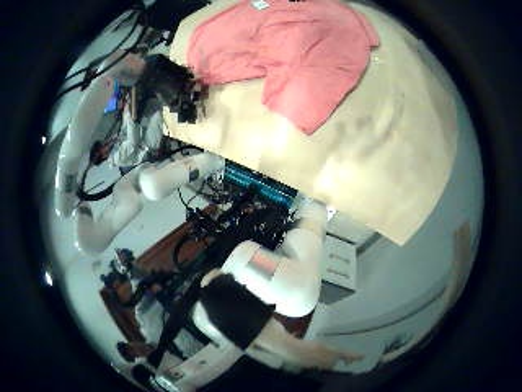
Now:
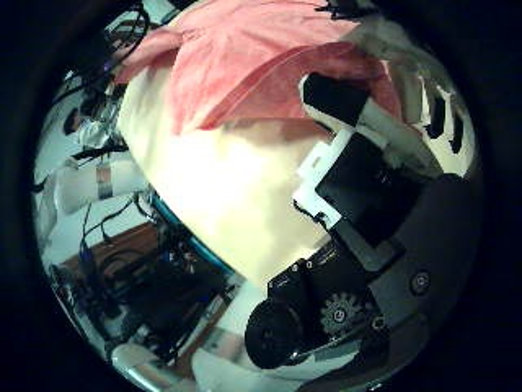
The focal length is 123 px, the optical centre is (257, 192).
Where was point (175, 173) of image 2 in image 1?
[254, 147]
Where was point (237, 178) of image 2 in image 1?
[291, 139]
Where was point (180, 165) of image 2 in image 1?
[257, 141]
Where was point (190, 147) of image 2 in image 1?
[262, 131]
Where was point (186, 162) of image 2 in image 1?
[261, 139]
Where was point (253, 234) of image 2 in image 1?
[303, 163]
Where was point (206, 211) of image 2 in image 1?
[277, 160]
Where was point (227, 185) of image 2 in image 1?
[287, 143]
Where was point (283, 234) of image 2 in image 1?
[316, 158]
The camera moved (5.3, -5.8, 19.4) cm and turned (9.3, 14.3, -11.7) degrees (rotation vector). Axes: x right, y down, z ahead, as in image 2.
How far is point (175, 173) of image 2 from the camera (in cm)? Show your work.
In image 1: (254, 147)
Lens distortion: too large to triangulate
Estimated depth ~ 17.5 cm
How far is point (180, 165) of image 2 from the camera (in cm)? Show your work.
In image 1: (257, 141)
Lens distortion: too large to triangulate
Estimated depth ~ 16.7 cm
